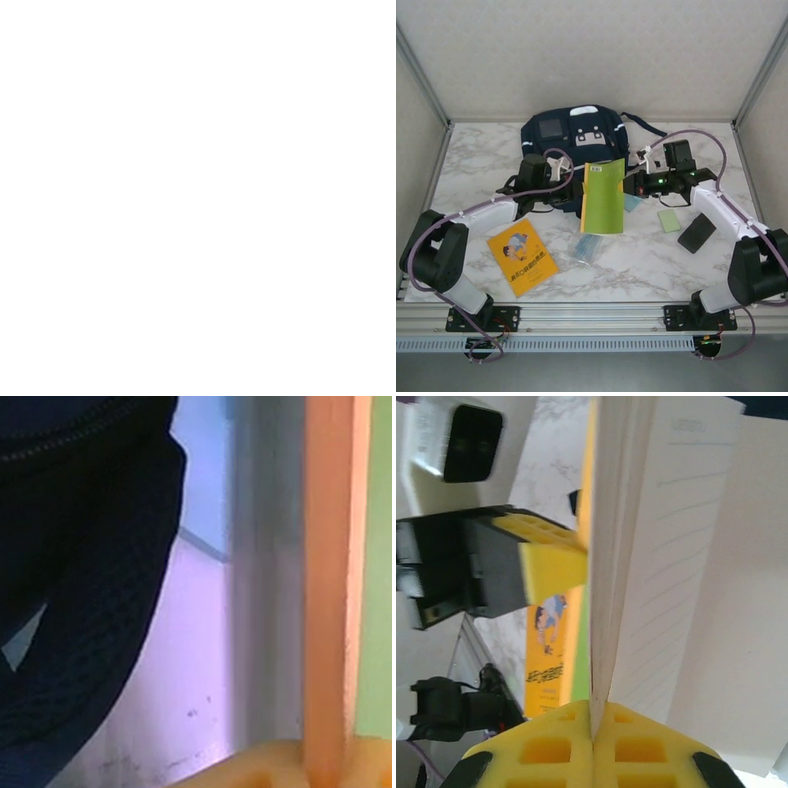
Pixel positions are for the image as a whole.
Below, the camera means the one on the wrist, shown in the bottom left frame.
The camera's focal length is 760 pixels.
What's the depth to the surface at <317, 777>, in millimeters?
79 millimetres
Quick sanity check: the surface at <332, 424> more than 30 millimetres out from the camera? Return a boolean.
true
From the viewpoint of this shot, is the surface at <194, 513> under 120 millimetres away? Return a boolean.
false
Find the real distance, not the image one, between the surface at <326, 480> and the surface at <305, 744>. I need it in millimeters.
28 millimetres
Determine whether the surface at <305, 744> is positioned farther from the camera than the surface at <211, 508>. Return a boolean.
false
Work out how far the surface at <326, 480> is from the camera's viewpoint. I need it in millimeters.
69 millimetres
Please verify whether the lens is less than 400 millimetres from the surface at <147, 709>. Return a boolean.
true
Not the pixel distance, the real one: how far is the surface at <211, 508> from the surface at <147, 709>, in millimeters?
78 millimetres
